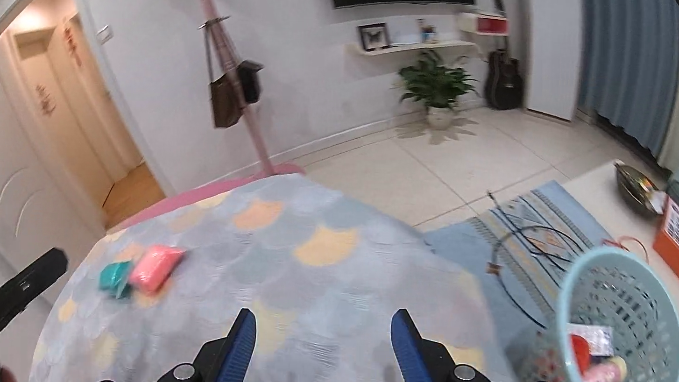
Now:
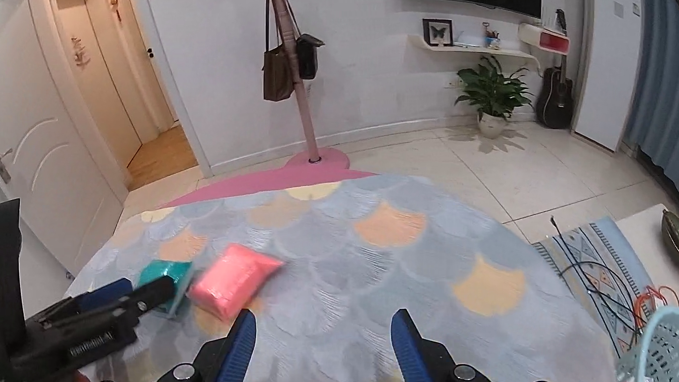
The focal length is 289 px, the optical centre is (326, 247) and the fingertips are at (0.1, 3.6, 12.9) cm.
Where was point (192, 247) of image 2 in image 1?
[134, 252]
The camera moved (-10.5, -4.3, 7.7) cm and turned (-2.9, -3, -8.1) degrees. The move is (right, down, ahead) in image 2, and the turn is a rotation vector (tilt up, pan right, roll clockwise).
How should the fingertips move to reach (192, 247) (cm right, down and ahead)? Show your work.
Same point in image 1: (134, 252)
Lens distortion: too large to triangulate
Depth ≈ 25.5 cm
Right of the camera ≈ -12.8 cm
Down from the camera ≈ 0.0 cm
Offset = (right, down, depth) − fingertips = (-12.8, 0.0, 25.5) − (0.1, 3.6, 12.9) = (-12.9, -3.6, 12.6) cm
Would the fingertips close on that exact spot? no
